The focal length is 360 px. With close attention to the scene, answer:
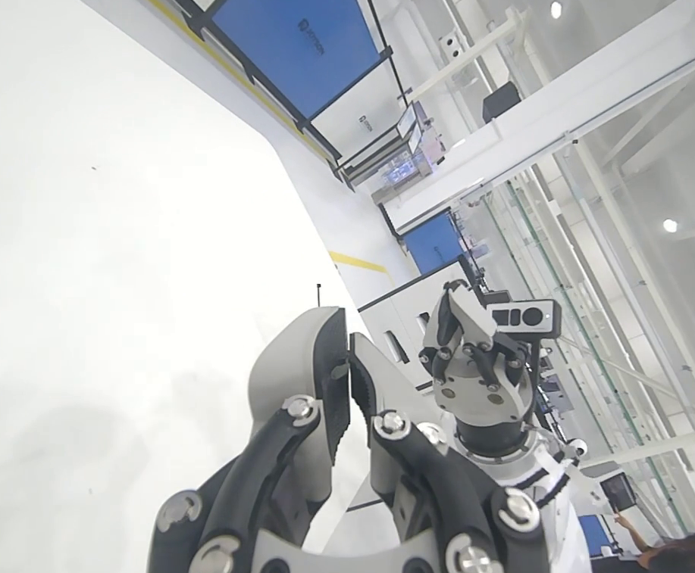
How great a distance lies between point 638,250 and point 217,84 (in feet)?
14.697

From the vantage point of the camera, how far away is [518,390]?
0.256m

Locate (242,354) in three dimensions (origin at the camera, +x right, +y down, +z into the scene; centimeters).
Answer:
(-9.8, 6.5, 31.3)

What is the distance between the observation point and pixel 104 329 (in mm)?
216

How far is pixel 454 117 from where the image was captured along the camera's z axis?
4.636 meters

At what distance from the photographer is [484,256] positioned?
476.6 centimetres

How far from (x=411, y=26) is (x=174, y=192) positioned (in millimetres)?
5115

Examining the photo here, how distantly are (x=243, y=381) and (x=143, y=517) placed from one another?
5.17 inches

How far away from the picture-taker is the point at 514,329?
307mm

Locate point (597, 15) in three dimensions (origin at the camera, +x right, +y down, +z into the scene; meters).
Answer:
(2.325, -2.507, 3.472)

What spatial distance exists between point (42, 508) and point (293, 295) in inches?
13.14

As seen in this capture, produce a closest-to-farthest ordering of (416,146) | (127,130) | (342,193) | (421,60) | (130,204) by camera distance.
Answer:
(130,204) → (127,130) → (342,193) → (416,146) → (421,60)

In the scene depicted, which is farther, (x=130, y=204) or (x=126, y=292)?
(x=130, y=204)

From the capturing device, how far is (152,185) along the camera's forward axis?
0.328m

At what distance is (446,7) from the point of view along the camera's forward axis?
4379 mm

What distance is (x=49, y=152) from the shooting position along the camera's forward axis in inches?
9.83

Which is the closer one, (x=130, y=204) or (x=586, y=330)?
(x=130, y=204)

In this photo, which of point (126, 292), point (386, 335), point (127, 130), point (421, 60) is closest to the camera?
point (126, 292)

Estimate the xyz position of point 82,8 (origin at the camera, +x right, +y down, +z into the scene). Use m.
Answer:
(-0.259, -0.270, 0.367)

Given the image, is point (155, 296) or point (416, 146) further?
point (416, 146)

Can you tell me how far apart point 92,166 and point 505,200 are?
5.135 meters

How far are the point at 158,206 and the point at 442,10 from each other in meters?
5.276

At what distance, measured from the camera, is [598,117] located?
2934mm
